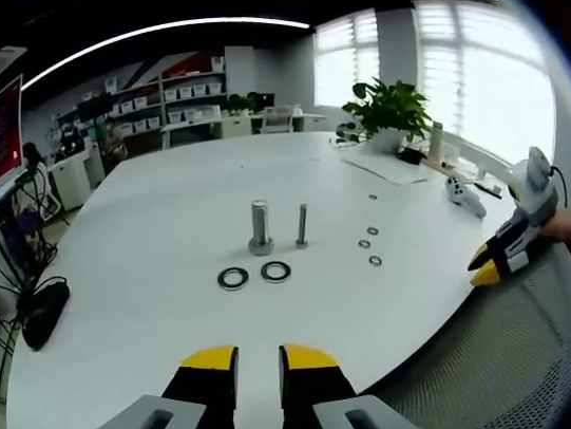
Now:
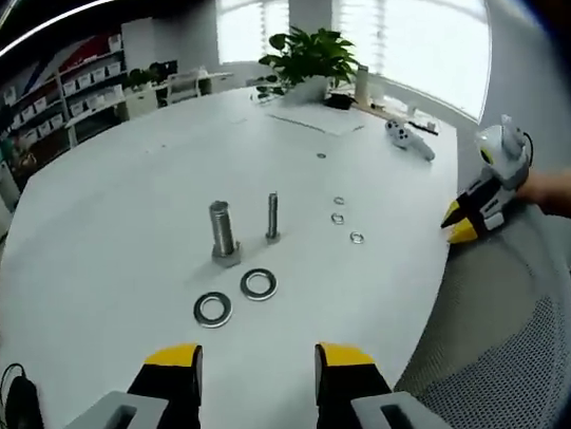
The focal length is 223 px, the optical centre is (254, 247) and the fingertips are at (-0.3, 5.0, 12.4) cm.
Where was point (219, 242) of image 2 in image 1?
[255, 234]
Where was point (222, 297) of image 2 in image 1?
[243, 272]
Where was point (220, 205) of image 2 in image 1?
[259, 203]
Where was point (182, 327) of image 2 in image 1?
[204, 285]
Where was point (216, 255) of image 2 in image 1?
[251, 244]
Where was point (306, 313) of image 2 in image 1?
[305, 302]
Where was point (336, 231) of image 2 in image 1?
[359, 253]
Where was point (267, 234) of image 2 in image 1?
[297, 240]
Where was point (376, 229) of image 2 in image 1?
[399, 260]
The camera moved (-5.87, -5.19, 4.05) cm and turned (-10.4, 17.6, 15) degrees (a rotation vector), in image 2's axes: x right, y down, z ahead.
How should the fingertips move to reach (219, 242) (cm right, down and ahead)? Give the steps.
Same point in image 1: (255, 234)
Lens distortion: small
Corrected for the turn = (255, 234) rotated by (10.4, -17.6, -15) degrees = (175, 201)
Disparity in x = 175 - 219 = -44 px
Pixels from centre = 175 - 254 = -79 px
Depth = (focal length * move right - pixels from centre * move ahead) / disparity = (223 * (-5.87) - (-79) * 4.05) / (-44) = (-1309.01 - (-319.95)) / (-44) = -989.06 / (-44) = 22.5 cm
Right of the camera = (x - centre x) * depth / focal length = (219 - 254) * 22.5 / 223 = -3.5 cm
Down from the camera = (y - centre y) * depth / focal length = (242 - 247) * 22.5 / 223 = -0.5 cm
From the fingertips = (right, down, depth) - fingertips = (-3.5, -0.5, 22.5) - (-0.3, 5.0, 12.4) = (-3.2, -5.5, 10.1) cm
Between the fingers? no
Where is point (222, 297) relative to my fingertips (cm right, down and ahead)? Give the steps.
Same point in image 1: (243, 272)
Lens distortion: small
Corrected for the turn = (243, 272) rotated by (10.4, -17.6, -15) degrees = (174, 243)
Disparity in y = 243 - 297 = -54 px
Pixels from centre = 243 - 247 = -4 px
Depth = (focal length * move down - pixels from centre * move ahead) / disparity = (223 * (-5.19) - (-4) * 4.05) / (-54) = (-1157.37 - (-16.2)) / (-54) = -1141.17 / (-54) = 21.1 cm
Right of the camera = (x - centre x) * depth / focal length = (222 - 254) * 21.1 / 223 = -3.0 cm
Down from the camera = (y - centre y) * depth / focal length = (297 - 247) * 21.1 / 223 = 4.7 cm
From the fingertips = (right, down, depth) - fingertips = (-3.0, 4.7, 21.1) - (-0.3, 5.0, 12.4) = (-2.7, -0.3, 8.7) cm
Between the fingers? no
